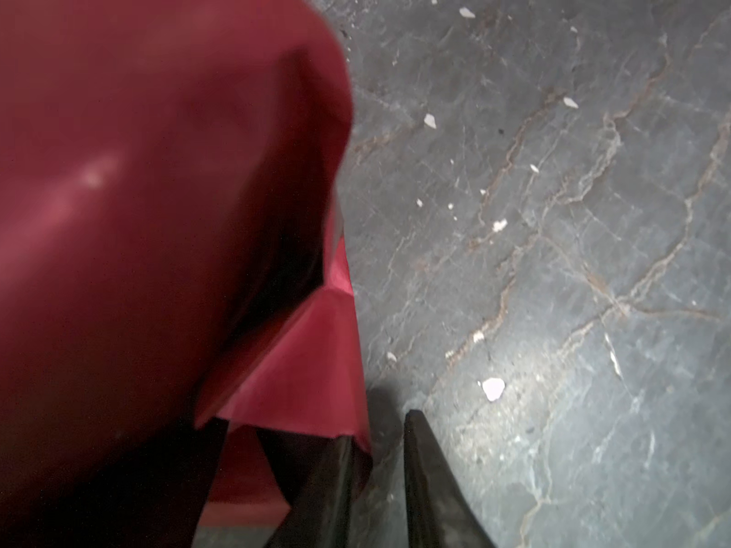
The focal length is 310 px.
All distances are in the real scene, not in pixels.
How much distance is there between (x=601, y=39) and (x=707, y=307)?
111 mm

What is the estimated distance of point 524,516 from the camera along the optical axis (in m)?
0.103

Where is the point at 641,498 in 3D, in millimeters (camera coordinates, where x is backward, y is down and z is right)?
(-103, 72, 95)

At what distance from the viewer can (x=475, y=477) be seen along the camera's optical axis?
10.5 centimetres

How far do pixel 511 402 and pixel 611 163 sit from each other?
97 mm

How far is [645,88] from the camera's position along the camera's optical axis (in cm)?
12.0

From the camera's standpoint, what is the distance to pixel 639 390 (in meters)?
0.107

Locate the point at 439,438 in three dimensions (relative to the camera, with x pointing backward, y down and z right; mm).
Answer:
(-106, 53, 26)

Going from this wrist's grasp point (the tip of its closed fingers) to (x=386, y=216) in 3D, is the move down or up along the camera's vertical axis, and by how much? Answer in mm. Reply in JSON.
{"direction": "up", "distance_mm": 68}

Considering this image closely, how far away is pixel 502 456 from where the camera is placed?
0.105 meters

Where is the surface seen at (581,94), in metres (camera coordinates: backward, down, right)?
(-0.120, -0.070, 0.090)

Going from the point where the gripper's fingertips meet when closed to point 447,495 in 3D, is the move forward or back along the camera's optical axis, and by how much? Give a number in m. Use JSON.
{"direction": "back", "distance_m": 0.029}

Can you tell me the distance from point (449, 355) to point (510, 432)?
0.104 ft

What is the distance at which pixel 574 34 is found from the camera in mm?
124

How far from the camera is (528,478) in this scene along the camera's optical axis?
10.4 cm

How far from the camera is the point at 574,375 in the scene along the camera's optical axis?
0.354 feet

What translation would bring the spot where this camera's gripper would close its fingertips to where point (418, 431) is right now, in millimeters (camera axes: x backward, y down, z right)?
(8, -5, 11)

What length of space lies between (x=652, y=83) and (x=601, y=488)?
0.151 m

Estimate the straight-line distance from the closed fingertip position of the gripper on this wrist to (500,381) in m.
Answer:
0.047

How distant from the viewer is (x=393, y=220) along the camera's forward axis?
11.5 centimetres

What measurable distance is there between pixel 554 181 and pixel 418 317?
74 mm

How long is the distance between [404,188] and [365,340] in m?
0.055
